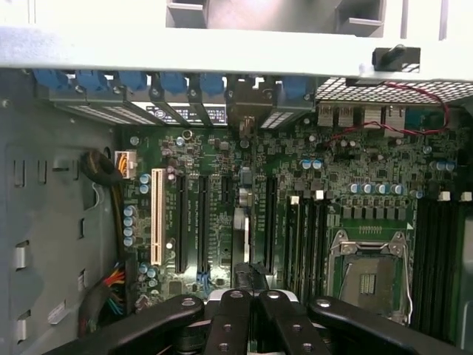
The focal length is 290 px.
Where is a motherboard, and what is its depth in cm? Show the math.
Pixel: (314, 207)
Edge pixels: (123, 216), (416, 220)
Size in the image = sqrt((416 - 123)^2 + (220 - 216)^2) = 293 px
Real size: about 27.4 cm
Depth = focal length * real size / size in the image = 290 * 27.4 / 293 = 27.1 cm
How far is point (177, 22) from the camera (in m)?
0.256
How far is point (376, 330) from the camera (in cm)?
8.6
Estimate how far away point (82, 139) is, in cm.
20.6
